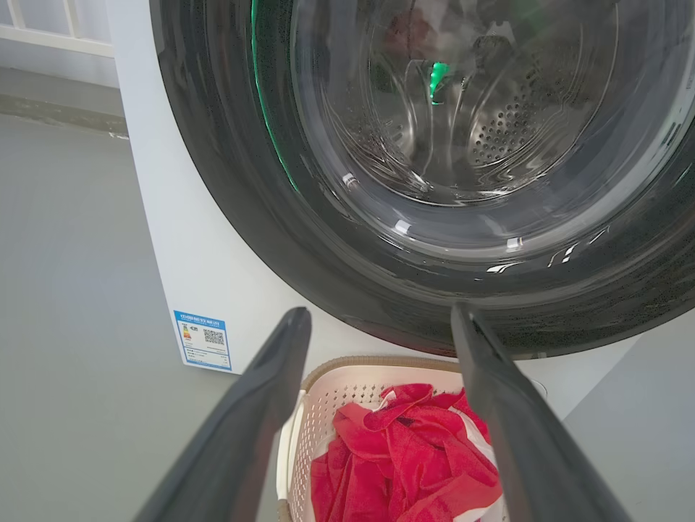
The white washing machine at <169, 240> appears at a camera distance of 376 millimetres.
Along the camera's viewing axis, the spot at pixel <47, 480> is 405 millimetres out.
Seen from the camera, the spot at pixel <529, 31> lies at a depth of 237 millimetres.
